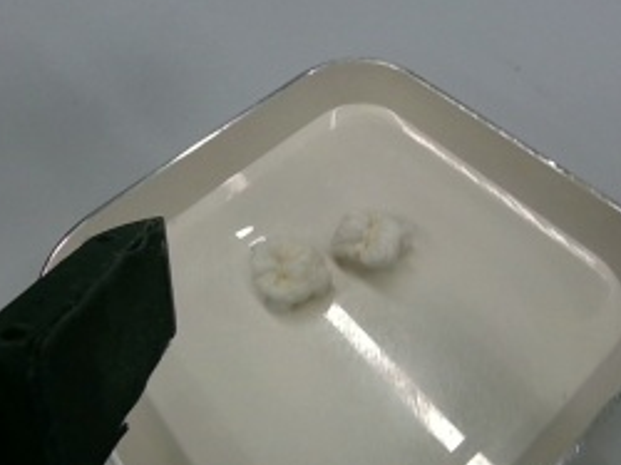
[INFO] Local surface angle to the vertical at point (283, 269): 86°
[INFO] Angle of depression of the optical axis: 56°
